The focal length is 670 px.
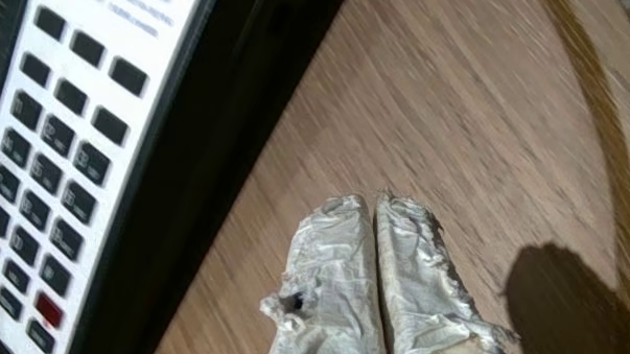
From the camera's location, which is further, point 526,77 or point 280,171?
point 280,171

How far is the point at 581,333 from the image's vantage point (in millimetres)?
184

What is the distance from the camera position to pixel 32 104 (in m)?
0.241

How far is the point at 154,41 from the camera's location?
21.0cm

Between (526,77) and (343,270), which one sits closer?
(343,270)

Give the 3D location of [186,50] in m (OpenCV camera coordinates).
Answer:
(-0.038, -0.037, 0.203)

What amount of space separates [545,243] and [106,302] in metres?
0.145

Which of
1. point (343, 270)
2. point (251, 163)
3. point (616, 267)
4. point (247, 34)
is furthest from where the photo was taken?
point (251, 163)

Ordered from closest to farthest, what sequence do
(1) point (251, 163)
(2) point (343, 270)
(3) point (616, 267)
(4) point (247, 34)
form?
(2) point (343, 270)
(3) point (616, 267)
(4) point (247, 34)
(1) point (251, 163)

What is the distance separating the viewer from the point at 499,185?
20.2 cm

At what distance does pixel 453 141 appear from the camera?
21.1cm

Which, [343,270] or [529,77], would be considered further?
[529,77]

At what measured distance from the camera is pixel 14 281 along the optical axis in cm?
25.2

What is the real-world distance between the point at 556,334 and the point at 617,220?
0.118 ft

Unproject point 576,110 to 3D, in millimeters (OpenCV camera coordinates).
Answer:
(74, -19, 195)

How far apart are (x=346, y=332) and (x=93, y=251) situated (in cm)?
15.9

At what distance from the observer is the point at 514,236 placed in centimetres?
19.8

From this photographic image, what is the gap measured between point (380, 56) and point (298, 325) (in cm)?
15.3

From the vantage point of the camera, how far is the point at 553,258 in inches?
7.52

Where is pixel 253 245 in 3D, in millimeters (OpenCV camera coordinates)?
(-23, 25, 243)

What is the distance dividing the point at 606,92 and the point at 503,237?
0.161 ft

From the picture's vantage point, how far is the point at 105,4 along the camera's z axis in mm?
220

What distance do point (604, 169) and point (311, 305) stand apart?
127mm
